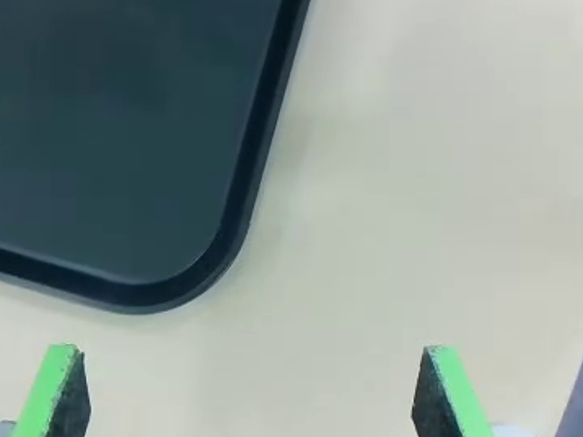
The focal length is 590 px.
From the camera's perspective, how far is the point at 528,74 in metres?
0.338

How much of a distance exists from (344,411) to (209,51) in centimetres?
21.6

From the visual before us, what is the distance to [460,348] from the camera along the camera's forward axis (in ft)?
1.108

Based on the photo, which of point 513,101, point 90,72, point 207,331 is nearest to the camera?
point 90,72

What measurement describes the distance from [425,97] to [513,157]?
6.7 centimetres

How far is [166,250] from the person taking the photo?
30.6cm

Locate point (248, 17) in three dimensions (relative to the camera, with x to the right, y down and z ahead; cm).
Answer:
(-2.3, -10.8, 30.5)

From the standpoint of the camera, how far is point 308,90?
31.7cm

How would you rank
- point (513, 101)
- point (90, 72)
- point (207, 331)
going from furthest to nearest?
point (513, 101)
point (207, 331)
point (90, 72)

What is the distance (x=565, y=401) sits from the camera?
1.163ft

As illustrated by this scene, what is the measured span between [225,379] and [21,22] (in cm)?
22.8

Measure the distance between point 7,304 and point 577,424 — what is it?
146.0 cm

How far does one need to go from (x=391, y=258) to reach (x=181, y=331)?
12.4 centimetres

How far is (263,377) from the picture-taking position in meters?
0.322

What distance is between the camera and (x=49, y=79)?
0.954 ft

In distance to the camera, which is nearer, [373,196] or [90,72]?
[90,72]

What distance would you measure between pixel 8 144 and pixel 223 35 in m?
0.130

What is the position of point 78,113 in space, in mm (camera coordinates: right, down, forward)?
(-112, -56, 294)

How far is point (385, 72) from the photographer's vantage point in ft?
1.061

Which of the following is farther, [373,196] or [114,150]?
[373,196]

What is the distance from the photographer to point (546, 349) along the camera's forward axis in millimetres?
349

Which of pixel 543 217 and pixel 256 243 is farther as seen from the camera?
pixel 543 217

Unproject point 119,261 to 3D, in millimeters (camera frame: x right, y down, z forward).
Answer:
(-91, 23, 303)
